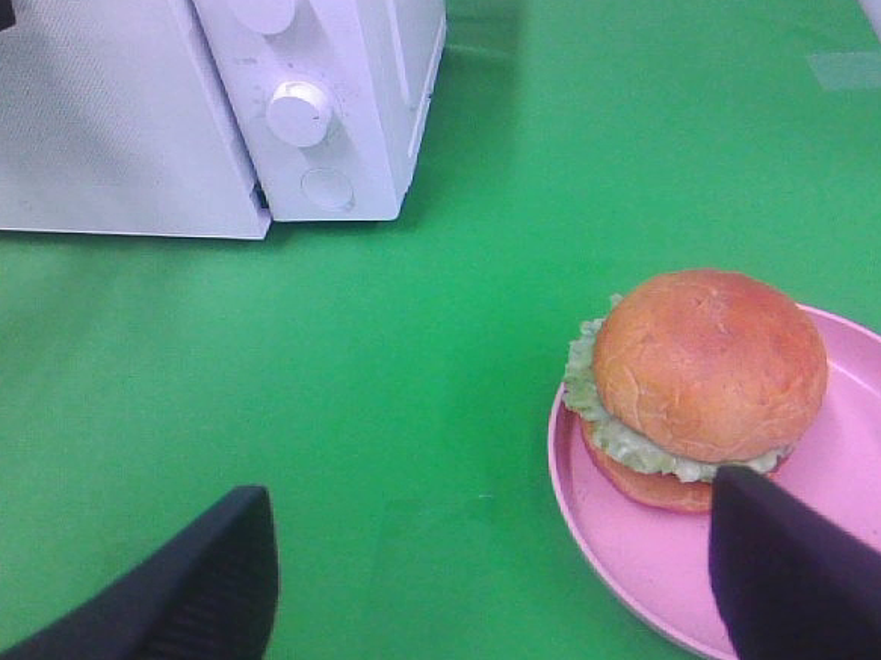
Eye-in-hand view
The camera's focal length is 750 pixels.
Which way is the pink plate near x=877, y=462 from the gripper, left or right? I'm going with right.
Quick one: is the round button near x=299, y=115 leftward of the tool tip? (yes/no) Yes.
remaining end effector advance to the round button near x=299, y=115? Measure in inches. 14.6 inches forward.
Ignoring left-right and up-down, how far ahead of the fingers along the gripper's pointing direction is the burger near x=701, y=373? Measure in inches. Around 7.7 inches to go.
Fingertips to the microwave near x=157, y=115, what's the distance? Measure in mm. 445 millimetres away.
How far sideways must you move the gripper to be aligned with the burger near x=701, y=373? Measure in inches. Something like 4.0 inches right.
